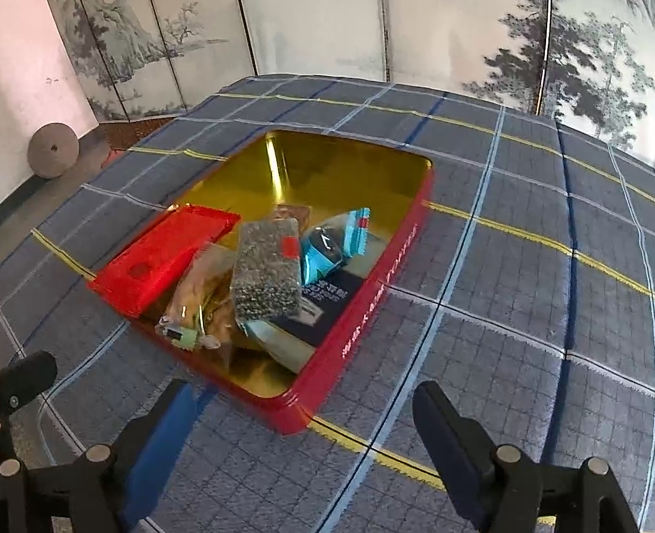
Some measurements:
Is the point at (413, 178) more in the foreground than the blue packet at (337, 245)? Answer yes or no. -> no
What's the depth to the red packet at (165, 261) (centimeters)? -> I'd say 20.3 centimeters.
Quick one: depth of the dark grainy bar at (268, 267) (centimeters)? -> It's 17.7 centimeters away.
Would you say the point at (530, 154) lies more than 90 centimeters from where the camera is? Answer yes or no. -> no
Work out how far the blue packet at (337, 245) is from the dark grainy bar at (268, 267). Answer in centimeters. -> The distance is about 4.5 centimeters.
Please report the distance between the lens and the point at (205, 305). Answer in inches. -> Its depth is about 7.5 inches.
